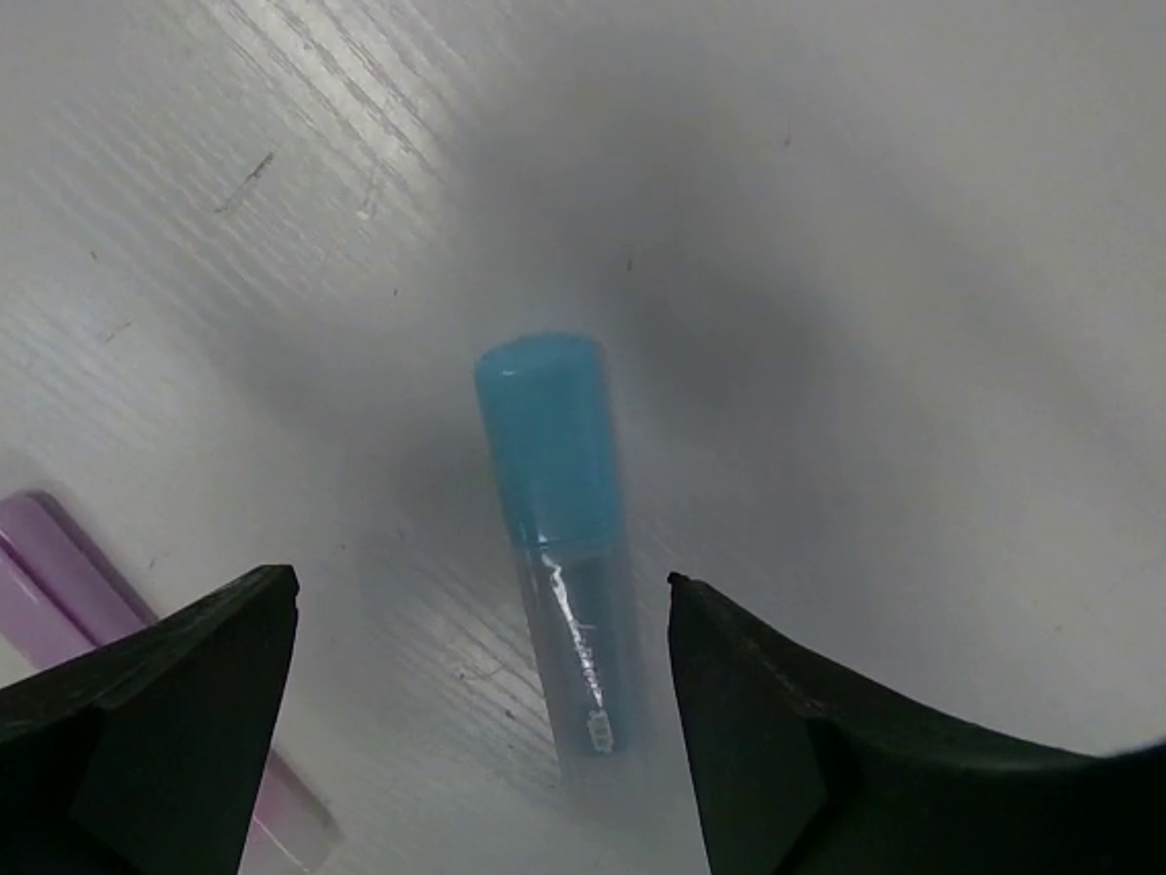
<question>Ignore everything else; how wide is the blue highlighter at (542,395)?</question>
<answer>Approx. 2.4 cm.</answer>
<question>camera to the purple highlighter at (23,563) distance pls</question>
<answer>Approx. 17.3 cm.</answer>
